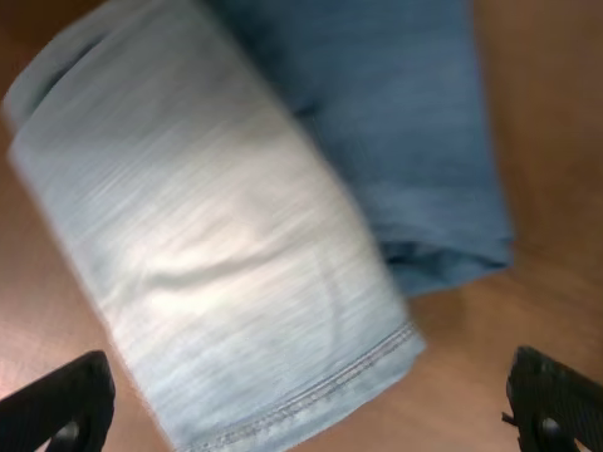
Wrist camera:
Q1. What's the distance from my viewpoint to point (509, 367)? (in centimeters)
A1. Looks like 27.1 centimeters.

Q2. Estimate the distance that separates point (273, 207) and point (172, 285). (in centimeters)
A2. 6.9 centimeters or so.

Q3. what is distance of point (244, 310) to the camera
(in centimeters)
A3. The depth is 21.3 centimeters.

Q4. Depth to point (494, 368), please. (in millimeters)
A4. Looks like 271 millimeters.

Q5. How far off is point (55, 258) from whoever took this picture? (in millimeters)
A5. Roughly 283 millimeters from the viewpoint.

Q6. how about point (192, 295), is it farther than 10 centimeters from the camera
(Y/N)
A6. Y

